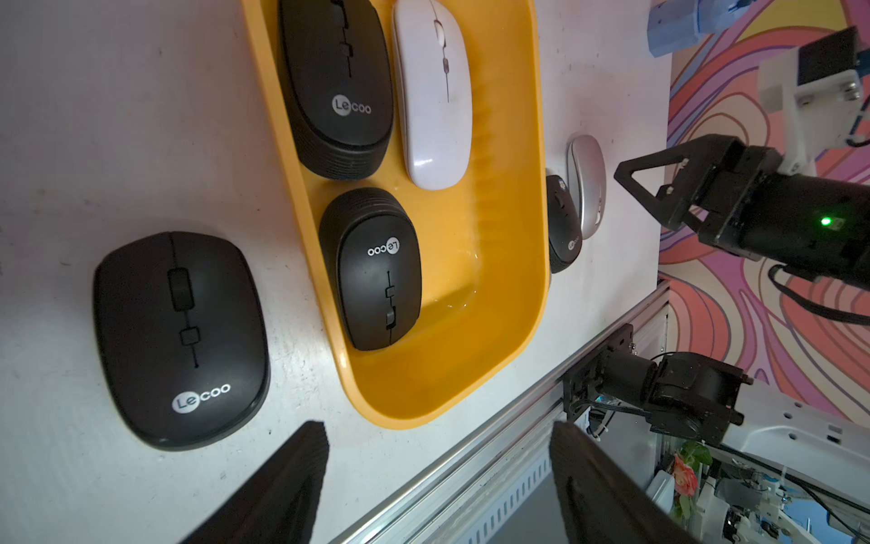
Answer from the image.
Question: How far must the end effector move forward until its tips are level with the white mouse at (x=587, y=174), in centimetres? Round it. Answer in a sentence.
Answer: The white mouse at (x=587, y=174) lies ahead of the gripper tips, along the gripper axis, by 28 centimetres.

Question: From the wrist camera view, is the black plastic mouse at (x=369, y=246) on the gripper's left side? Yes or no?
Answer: yes

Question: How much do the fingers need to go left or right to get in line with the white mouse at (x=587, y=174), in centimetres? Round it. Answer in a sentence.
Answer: Laterally, the white mouse at (x=587, y=174) lies away from the gripper tips by 17 centimetres to the right.

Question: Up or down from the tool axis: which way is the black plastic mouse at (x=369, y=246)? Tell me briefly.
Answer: Shift up.

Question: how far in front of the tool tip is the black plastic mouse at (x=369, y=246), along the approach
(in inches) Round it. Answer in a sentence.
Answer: The approach-axis offset between the TCP and the black plastic mouse at (x=369, y=246) is 4 inches.

